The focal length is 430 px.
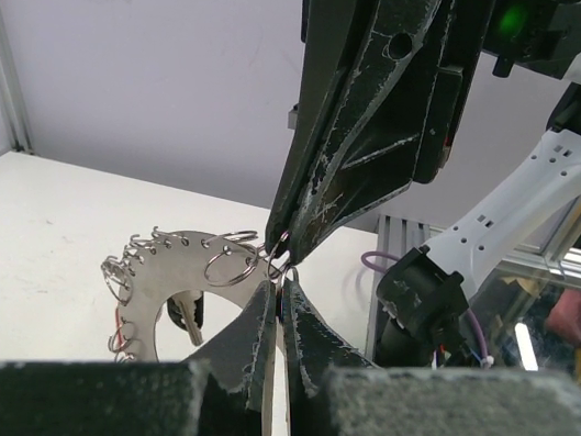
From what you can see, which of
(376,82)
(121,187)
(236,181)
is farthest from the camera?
(236,181)

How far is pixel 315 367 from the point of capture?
75 millimetres

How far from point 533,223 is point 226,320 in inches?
14.28

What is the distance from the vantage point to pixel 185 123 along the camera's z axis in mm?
765

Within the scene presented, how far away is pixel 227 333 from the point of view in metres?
0.095

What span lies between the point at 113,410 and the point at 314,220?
0.122 m

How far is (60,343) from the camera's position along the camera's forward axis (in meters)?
0.480

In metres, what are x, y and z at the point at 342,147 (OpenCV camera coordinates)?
(0.017, -0.024, 0.148)

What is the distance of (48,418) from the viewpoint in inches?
1.20

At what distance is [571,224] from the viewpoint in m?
0.692

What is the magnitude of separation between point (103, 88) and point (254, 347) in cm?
79.3

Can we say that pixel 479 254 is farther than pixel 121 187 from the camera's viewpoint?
No

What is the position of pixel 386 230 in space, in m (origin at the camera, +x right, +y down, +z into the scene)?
(0.164, 0.021, 0.744)

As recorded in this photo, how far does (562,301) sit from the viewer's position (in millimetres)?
652

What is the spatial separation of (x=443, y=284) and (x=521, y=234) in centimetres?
9.8

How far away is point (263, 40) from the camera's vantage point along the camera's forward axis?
65.9 centimetres

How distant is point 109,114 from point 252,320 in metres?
0.789

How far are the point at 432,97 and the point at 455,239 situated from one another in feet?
0.996

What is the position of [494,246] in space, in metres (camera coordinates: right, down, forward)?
(0.205, 0.029, 0.432)

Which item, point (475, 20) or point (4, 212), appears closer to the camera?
point (475, 20)

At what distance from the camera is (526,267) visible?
0.706m

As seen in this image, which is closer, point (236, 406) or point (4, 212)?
point (236, 406)

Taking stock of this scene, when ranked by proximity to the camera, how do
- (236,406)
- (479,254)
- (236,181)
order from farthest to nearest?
(236,181), (479,254), (236,406)
